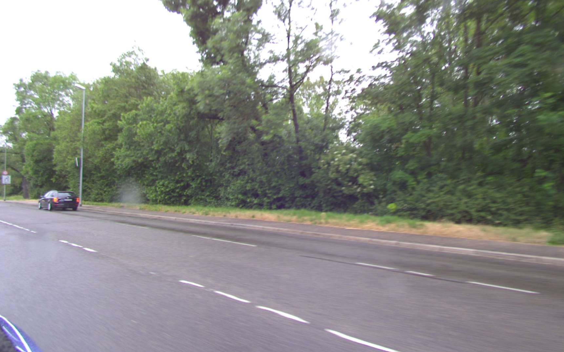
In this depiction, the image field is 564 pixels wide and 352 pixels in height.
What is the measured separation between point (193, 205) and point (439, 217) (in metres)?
16.4

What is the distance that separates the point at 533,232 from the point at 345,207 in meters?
7.90

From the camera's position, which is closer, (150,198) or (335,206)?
(335,206)

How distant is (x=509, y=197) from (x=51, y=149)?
4780cm

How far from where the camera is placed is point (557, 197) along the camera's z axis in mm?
11532

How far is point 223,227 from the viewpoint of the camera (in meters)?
14.5

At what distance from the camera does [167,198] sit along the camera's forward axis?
2501cm

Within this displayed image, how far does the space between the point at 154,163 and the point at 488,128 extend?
22.0 m

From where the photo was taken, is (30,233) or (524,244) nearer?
(524,244)

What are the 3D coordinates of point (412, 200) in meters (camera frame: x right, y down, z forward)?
(5.42, 1.01, 13.53)

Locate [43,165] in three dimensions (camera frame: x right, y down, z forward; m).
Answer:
(-32.37, -1.37, 44.64)

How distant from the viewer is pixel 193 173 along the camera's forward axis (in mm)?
23162

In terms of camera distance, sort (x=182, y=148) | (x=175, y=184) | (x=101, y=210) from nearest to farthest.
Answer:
(x=182, y=148), (x=175, y=184), (x=101, y=210)

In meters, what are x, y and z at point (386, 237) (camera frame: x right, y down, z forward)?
(3.43, 1.95, 10.73)

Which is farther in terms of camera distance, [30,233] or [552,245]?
[30,233]

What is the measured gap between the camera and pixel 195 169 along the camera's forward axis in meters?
22.8

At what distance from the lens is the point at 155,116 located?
24.6 metres

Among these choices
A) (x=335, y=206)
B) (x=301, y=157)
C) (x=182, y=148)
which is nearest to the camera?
(x=335, y=206)

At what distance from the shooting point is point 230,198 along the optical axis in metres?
20.4

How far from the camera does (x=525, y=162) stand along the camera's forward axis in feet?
38.4

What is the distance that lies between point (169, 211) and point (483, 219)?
18094 millimetres

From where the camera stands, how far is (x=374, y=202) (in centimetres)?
1484

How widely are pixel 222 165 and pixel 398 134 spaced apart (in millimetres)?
11684
